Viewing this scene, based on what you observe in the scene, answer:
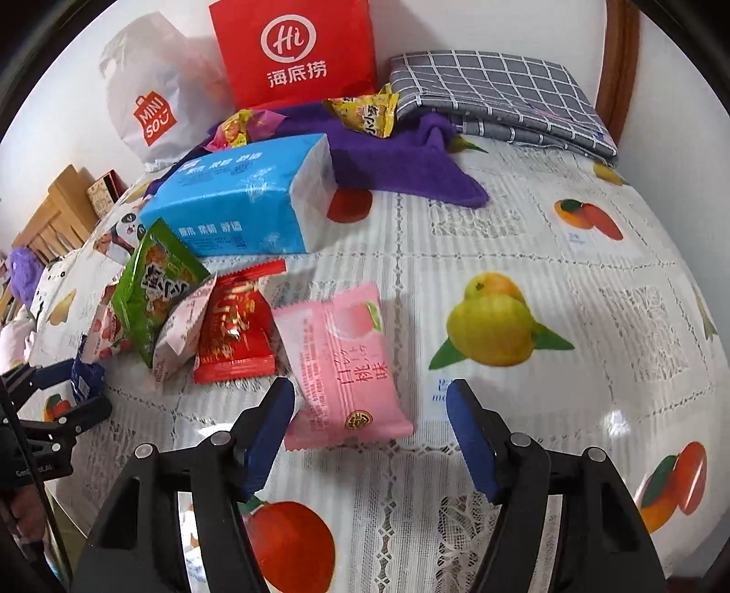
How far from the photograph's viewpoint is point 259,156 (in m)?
0.168

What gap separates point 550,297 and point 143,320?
0.250 m

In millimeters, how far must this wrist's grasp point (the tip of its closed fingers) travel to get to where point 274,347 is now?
58

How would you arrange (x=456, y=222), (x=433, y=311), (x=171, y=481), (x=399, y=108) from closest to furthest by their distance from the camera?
(x=171, y=481) → (x=433, y=311) → (x=456, y=222) → (x=399, y=108)

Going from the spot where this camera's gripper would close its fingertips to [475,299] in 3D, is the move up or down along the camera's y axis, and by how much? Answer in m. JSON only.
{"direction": "up", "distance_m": 0.043}

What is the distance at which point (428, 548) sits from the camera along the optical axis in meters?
0.088

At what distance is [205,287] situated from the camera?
146mm

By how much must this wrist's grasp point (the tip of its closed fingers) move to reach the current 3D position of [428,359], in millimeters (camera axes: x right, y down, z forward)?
(28, -12, 9)

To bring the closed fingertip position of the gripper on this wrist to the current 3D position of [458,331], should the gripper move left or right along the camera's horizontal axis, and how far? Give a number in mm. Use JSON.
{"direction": "right", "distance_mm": 46}

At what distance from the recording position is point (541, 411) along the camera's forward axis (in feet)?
0.375

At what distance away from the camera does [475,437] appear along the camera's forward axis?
7.7 cm

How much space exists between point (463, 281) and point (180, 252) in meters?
0.185

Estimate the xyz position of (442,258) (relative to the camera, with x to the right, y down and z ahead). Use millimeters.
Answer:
(46, -34, 177)

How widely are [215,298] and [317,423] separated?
0.304ft

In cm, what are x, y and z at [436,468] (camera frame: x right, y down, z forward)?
(2.9, 7.0, 10.8)

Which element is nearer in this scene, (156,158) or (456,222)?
(456,222)

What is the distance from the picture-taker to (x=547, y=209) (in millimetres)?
201

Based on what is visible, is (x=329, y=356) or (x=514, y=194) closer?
(x=329, y=356)

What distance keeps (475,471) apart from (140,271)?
18.8 cm

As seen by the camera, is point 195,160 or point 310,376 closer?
point 310,376

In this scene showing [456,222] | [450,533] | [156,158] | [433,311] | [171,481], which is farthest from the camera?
[156,158]

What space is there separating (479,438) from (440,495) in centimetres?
5.0

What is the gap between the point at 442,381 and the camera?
0.427ft

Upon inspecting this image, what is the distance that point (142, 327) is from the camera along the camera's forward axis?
12.6 cm

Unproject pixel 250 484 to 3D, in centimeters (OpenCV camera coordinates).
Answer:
(-3.2, 4.7, 6.0)

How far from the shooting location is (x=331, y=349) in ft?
0.404

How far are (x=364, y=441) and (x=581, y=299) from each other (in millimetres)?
159
